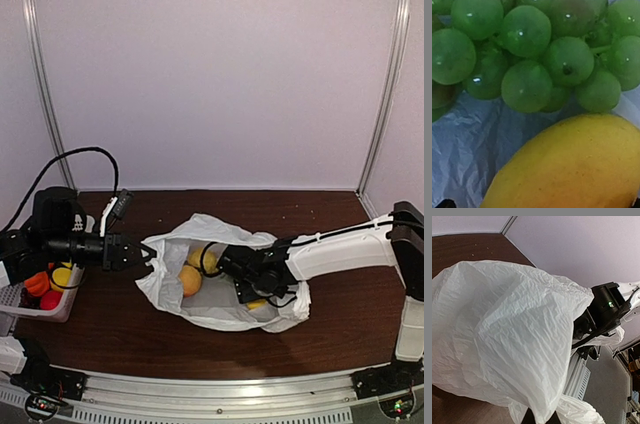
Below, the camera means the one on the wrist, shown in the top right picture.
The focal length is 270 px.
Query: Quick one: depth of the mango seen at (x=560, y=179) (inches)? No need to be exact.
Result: About 3 inches.
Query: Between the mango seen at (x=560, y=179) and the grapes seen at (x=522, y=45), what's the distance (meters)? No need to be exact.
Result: About 0.05 meters.
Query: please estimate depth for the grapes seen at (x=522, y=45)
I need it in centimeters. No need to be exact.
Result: About 9 centimeters.
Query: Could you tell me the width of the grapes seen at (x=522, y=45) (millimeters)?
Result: About 17 millimeters.
